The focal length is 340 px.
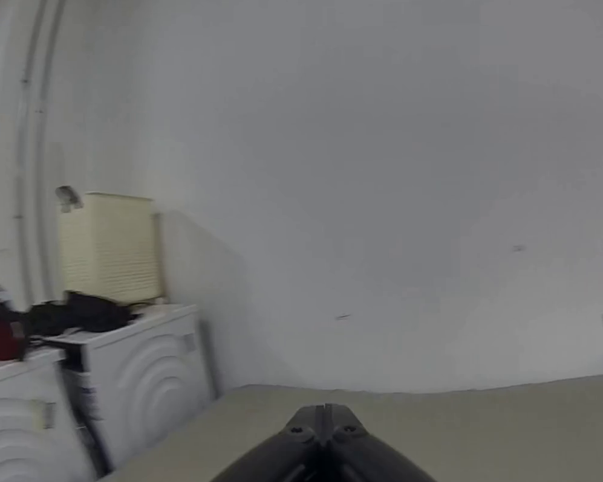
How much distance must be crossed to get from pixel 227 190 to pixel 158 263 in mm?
531

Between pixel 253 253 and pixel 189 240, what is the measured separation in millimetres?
347

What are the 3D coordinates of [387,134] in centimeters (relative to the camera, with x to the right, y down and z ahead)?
(30.6, -38.8, 117.6)

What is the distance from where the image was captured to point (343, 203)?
1.247 metres

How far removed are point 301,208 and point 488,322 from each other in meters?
0.809

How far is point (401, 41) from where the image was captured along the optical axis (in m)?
1.138

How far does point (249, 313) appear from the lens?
4.644 feet

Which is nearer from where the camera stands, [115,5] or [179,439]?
[179,439]

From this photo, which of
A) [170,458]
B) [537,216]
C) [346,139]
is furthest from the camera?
[346,139]

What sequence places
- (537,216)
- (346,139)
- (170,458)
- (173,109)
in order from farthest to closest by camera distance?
1. (173,109)
2. (346,139)
3. (537,216)
4. (170,458)

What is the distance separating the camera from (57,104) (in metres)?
1.597

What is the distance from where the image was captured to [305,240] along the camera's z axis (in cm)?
130.8

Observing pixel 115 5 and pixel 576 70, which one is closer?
pixel 576 70

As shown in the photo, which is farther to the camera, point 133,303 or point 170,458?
point 133,303

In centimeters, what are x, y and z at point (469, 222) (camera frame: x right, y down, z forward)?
(56.8, -6.8, 107.7)

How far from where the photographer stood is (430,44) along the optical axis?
3.599 ft

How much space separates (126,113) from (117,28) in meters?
0.664

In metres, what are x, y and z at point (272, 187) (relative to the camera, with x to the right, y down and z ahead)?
(-0.116, -0.212, 1.352)

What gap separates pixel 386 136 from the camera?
117.8cm

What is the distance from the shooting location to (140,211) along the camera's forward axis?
4.698ft

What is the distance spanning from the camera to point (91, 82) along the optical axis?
5.879 ft

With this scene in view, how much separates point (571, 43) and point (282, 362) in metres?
1.726

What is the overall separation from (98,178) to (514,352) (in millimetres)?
2197
